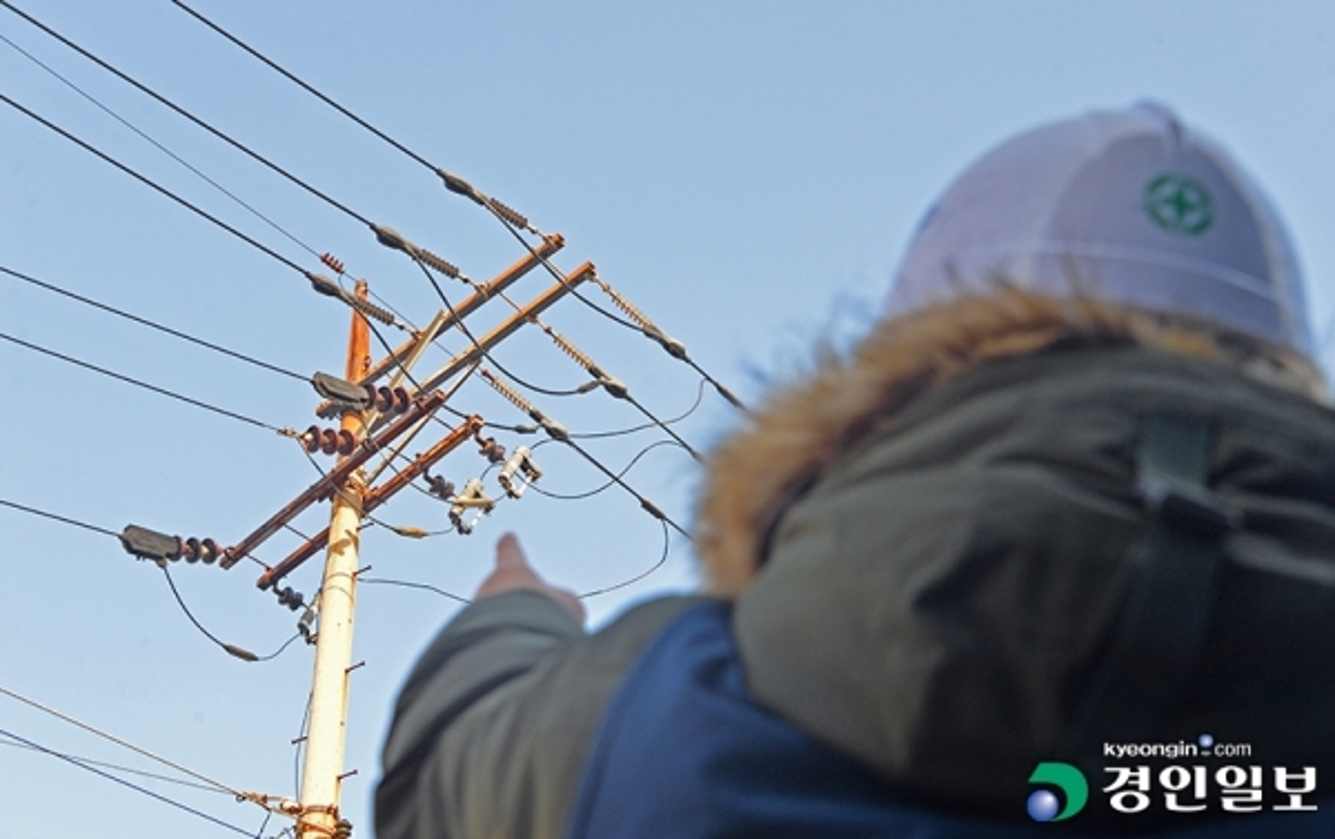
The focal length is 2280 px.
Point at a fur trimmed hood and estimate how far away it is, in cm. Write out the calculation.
Location: (897, 383)
Edges: (706, 481), (1302, 361)
Size in pixels = √((1302 − 706)² + (481 − 361)²) = 608 px
True size ≈ 33.3 cm
Distance from the camera = focal length × true size / size in pixels = 2280 × 33.3 / 608 = 124.9 cm
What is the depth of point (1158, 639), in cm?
110.0
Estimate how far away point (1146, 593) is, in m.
1.097
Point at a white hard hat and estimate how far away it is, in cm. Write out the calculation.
Location: (1111, 230)
Edges: (928, 212), (1289, 248)
Size in pixels = √((1289 − 928)² + (248 − 212)²) = 363 px
True size ≈ 20.7 cm
Distance from the camera = focal length × true size / size in pixels = 2280 × 20.7 / 363 = 130.0 cm
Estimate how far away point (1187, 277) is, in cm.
128.3
